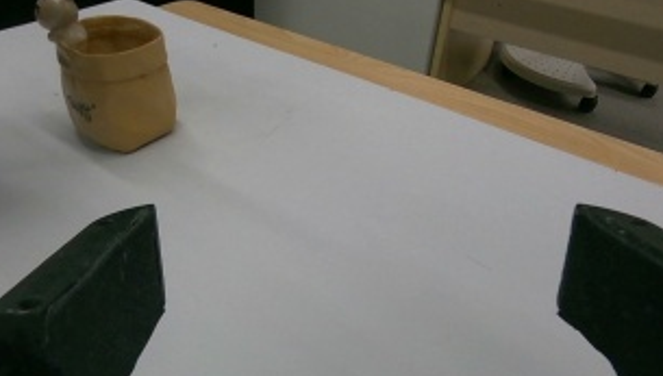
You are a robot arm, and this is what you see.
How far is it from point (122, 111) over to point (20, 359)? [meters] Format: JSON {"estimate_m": 0.298}
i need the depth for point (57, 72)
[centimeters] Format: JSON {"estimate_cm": 44.3}
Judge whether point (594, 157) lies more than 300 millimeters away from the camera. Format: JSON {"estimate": true}
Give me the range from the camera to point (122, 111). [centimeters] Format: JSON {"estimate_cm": 32.6}
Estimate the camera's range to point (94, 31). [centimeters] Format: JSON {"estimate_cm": 34.8}
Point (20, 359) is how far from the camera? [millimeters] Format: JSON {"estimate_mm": 59}
